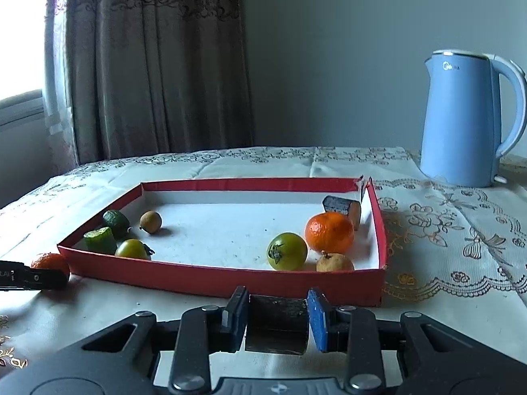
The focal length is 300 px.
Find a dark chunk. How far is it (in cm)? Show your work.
Location: (340, 206)
Edges: (326, 196), (360, 218)
Size in the image = sqrt((360 - 326)^2 + (218 - 196)^2) = 40 px
Actual size: about 4.2 cm
Depth = focal length * actual size / size in the image = 300 * 4.2 / 40 = 31.5 cm
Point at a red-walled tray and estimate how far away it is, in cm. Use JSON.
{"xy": [216, 280], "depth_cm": 21.6}
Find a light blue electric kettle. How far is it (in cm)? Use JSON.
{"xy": [469, 119], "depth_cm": 39.0}
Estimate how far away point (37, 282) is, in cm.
18.8
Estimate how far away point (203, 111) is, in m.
1.22
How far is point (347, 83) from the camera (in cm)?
109.5
